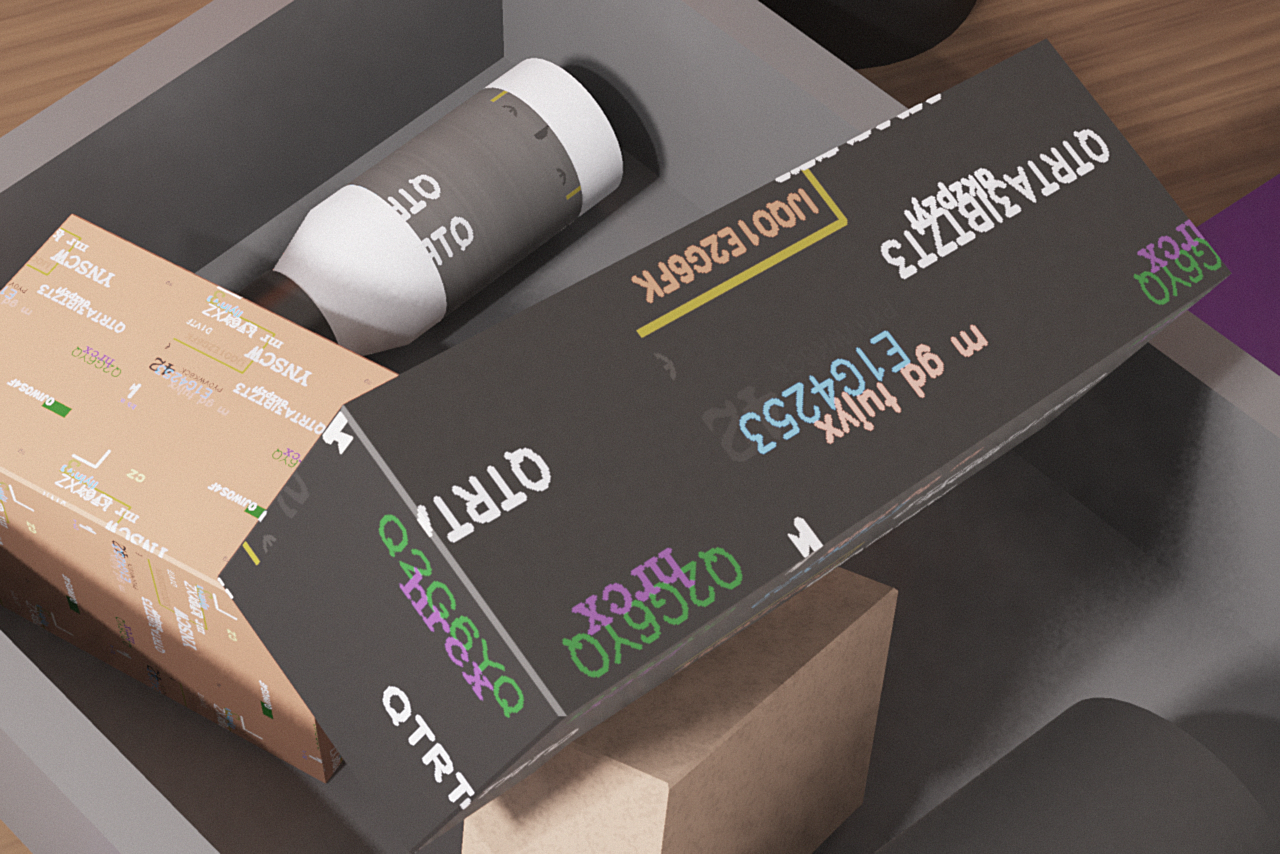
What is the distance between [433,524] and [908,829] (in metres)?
0.147

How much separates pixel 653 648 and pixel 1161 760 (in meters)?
0.134

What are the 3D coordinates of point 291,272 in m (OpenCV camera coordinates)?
(-0.087, -0.039, 0.631)

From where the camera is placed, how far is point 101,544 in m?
0.552

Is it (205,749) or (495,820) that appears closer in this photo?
(495,820)

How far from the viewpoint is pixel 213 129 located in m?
0.642

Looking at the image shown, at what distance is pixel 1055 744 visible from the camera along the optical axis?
1.718 ft

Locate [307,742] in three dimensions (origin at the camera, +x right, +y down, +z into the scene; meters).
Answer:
(-0.076, 0.072, 0.575)

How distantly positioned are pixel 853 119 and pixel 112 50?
0.233m

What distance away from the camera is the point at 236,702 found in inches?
22.83

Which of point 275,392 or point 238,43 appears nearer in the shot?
point 275,392

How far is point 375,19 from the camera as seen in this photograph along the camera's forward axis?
0.664 metres

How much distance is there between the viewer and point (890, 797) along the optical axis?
590 mm

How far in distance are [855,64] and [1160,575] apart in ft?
0.605

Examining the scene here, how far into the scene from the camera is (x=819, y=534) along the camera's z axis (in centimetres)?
46.1

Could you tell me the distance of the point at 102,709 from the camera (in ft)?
1.965
